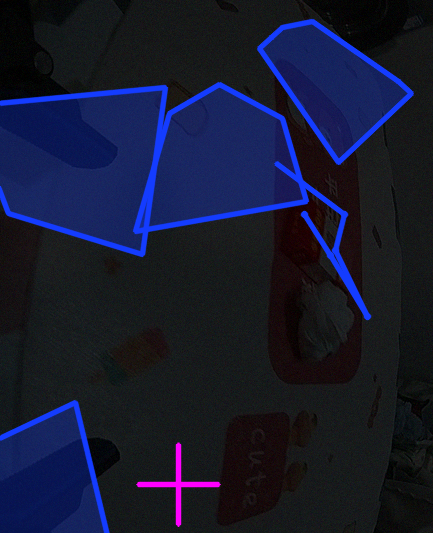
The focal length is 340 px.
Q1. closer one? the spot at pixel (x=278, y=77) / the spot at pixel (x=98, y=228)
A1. The spot at pixel (x=98, y=228)

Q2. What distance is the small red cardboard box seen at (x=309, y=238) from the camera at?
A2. About 28.3 centimetres

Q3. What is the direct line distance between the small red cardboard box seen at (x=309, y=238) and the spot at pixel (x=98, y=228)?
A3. About 17.7 centimetres

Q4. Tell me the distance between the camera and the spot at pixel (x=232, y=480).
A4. About 21.7 centimetres

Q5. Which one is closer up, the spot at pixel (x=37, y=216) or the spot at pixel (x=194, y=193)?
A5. The spot at pixel (x=37, y=216)

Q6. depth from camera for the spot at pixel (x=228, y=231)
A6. About 25.3 centimetres

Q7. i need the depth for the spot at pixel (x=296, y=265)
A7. About 30.3 centimetres

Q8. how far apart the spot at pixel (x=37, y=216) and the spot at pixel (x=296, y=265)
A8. About 22.1 centimetres

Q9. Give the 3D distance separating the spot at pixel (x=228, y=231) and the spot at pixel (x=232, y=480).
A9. About 18.9 centimetres

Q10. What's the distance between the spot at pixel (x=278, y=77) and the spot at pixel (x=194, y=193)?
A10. About 22.1 centimetres

